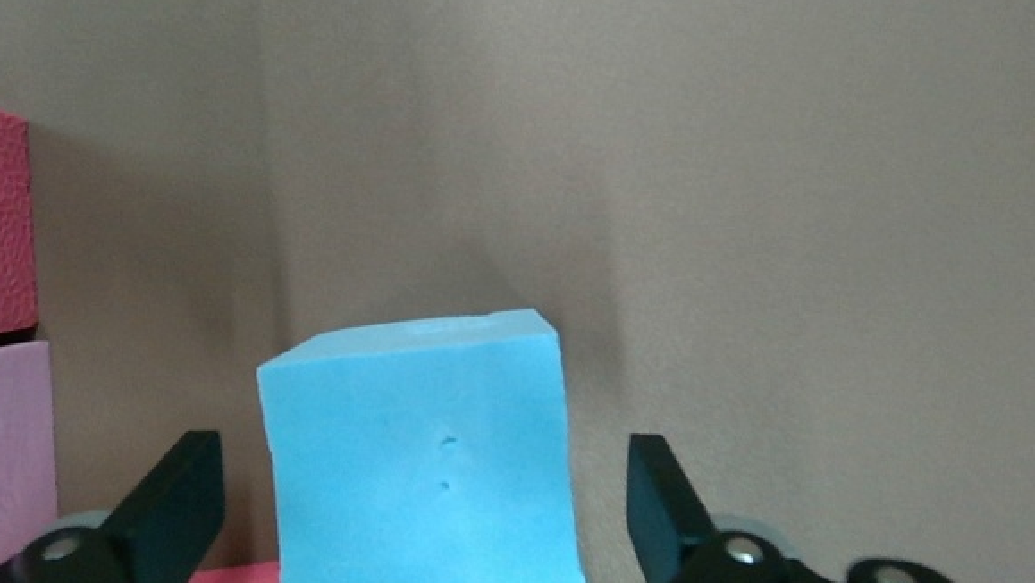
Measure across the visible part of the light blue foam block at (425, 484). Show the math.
Physical size ≈ 5.8 cm
Edge pixels: (278, 500), (567, 469)
Size in pixels = √((567 − 278)² + (500 − 469)²) = 291 px
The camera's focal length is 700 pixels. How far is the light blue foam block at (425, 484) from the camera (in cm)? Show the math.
Distance from the camera = focal length × physical size / size in pixels = 700 × 5.8 / 291 = 14.0 cm
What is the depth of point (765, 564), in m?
0.101
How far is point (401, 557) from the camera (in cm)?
13.8
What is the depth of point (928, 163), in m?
0.196
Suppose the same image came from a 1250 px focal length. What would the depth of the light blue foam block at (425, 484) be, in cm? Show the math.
Distance from the camera = focal length × physical size / size in pixels = 1250 × 5.8 / 291 = 24.9 cm
